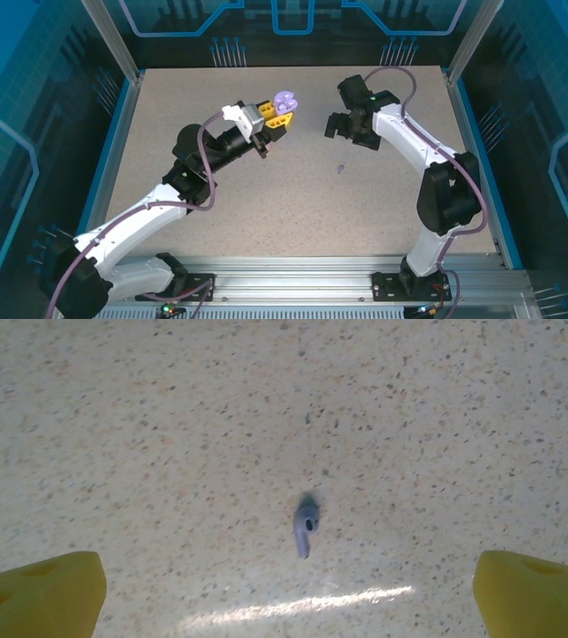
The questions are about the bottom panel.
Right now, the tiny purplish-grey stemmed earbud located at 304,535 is 0.12m from the gripper tips.
